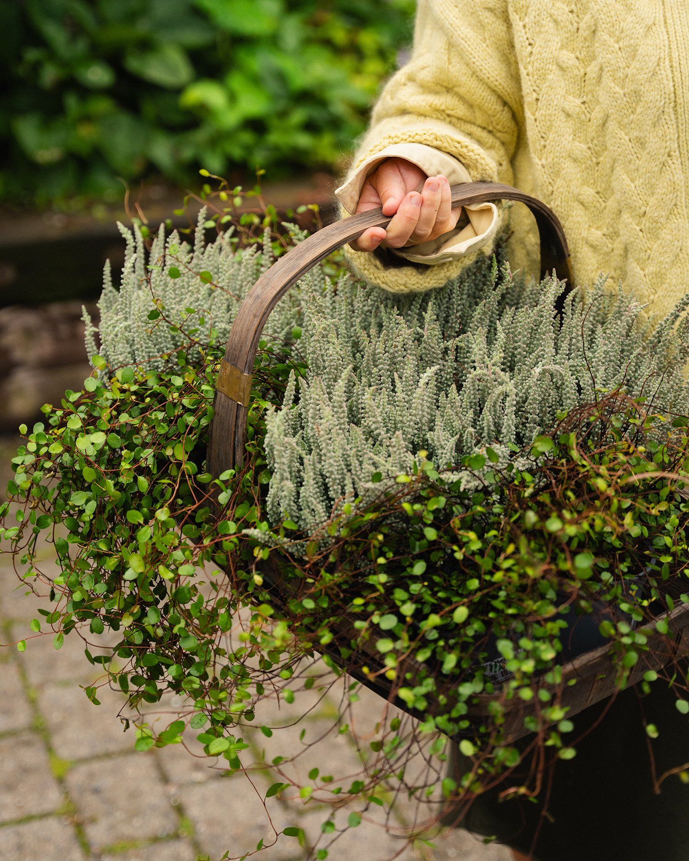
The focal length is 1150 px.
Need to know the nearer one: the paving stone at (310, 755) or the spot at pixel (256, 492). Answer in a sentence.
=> Of the paving stone at (310, 755) and the spot at pixel (256, 492), the camera is closer to the spot at pixel (256, 492).
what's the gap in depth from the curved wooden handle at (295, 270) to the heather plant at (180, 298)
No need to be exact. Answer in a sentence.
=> The heather plant at (180, 298) is farther from the camera than the curved wooden handle at (295, 270) by 177 mm.
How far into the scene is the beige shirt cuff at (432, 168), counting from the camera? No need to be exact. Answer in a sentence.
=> The depth of the beige shirt cuff at (432, 168) is 938 mm.
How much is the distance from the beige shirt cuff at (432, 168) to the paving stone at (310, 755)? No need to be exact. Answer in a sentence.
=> The distance separating the beige shirt cuff at (432, 168) and the paving stone at (310, 755) is roughly 883 mm.
